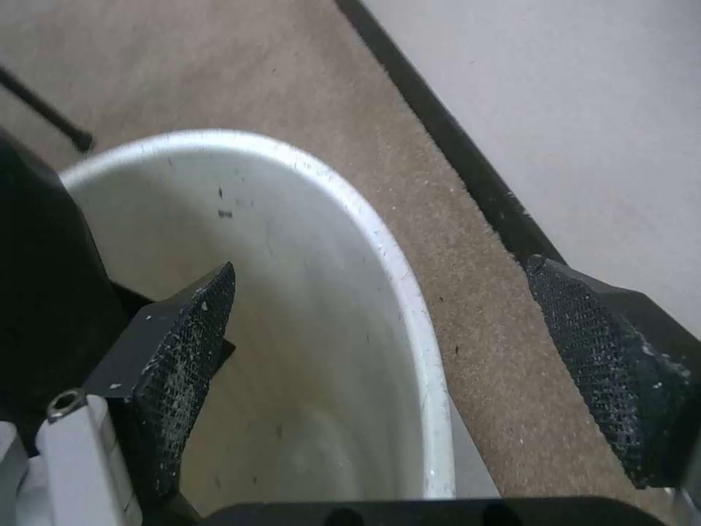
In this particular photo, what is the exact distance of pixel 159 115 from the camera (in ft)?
2.26

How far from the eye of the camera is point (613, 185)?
326 mm

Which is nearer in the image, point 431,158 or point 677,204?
point 677,204

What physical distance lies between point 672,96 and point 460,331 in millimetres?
259

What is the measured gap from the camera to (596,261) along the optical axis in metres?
0.37

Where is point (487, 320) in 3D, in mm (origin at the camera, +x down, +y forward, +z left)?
(52, 443, -169)

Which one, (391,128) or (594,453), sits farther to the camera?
(391,128)

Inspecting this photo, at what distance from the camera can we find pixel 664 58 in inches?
10.20

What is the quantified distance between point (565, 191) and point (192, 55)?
75.9cm

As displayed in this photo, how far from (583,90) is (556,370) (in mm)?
229

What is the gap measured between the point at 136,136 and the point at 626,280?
771mm

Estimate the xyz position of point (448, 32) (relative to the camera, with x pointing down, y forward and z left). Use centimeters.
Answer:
(-23.9, 48.5, -13.2)

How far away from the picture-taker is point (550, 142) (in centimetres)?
37.9

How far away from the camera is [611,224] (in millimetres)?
338

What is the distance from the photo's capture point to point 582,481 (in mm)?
357

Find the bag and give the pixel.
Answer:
(36, 291)

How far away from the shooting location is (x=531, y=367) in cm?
41.2

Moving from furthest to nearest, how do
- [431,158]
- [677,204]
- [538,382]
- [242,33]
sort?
[242,33] > [431,158] > [538,382] > [677,204]
